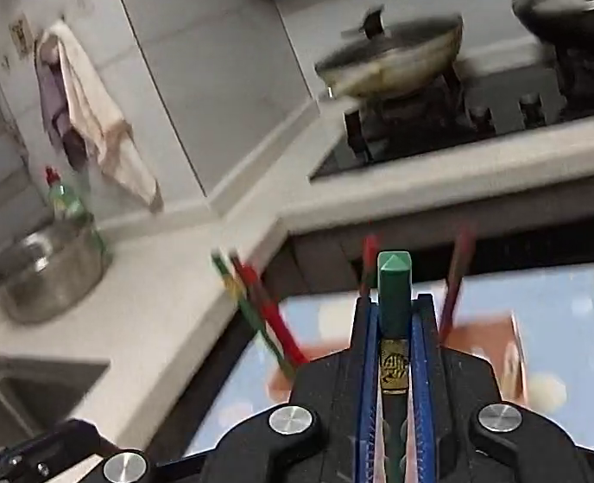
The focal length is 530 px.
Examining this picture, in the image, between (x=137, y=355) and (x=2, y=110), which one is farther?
(x=2, y=110)

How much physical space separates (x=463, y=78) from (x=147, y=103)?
29.26 inches

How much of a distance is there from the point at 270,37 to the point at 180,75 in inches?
15.90

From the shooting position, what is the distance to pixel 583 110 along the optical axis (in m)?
0.781

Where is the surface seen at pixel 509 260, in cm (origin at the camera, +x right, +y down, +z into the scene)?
(34.8, 3.6, 83.5)

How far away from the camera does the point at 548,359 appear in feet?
1.561

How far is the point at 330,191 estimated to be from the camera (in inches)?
36.36

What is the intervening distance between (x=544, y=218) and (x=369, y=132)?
42.0cm

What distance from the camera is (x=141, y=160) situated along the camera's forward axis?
0.998 m

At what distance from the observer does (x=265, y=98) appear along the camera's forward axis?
1.230m

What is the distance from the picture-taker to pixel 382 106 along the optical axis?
3.505ft

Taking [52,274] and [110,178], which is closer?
[52,274]

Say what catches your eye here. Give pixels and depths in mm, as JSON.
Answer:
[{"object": "green chopstick", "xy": [394, 433], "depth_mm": 116}]

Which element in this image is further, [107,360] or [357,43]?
[357,43]

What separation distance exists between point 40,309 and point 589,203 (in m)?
0.963

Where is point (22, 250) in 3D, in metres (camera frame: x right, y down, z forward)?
(-0.582, 0.032, 1.026)

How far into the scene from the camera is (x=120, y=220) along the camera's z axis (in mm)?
1111

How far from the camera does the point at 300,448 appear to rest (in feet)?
0.249
